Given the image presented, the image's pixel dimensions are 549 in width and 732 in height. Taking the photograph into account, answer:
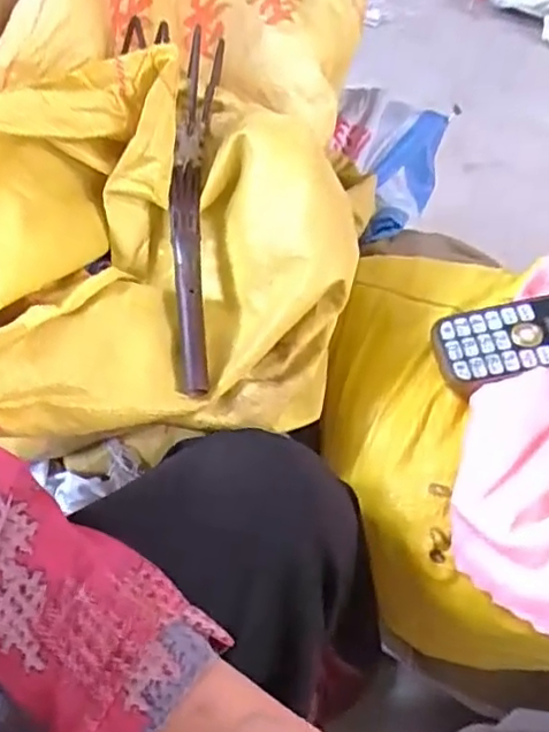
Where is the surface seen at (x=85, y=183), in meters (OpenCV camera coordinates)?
(-0.138, -0.133, 0.484)

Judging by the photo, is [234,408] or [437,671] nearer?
[234,408]

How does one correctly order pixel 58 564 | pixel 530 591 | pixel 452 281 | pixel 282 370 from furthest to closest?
pixel 452 281
pixel 282 370
pixel 530 591
pixel 58 564

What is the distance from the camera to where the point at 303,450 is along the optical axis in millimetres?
402

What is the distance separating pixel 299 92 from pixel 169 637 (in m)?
0.465

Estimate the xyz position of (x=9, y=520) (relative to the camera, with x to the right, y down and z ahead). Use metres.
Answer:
(-0.129, 0.075, 0.313)

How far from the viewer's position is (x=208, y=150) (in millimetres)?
490

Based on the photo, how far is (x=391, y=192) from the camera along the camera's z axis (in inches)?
30.23

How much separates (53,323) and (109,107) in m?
0.156

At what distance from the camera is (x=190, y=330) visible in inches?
17.54

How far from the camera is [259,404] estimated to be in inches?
17.18

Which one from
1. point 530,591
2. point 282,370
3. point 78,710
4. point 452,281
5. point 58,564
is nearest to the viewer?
point 78,710

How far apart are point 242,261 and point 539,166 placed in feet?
3.828

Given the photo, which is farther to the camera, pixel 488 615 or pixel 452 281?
pixel 452 281

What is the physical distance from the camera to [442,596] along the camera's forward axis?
0.433 m

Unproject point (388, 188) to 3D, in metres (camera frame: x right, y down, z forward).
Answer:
(0.122, -0.194, 0.766)

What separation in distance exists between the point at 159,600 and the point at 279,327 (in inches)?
7.91

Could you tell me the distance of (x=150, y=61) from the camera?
1.452 ft

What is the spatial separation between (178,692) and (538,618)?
0.226 metres

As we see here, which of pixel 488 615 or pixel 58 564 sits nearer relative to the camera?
pixel 58 564

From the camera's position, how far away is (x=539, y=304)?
0.481 meters

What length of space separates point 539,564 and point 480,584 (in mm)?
35

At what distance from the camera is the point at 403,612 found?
0.467m
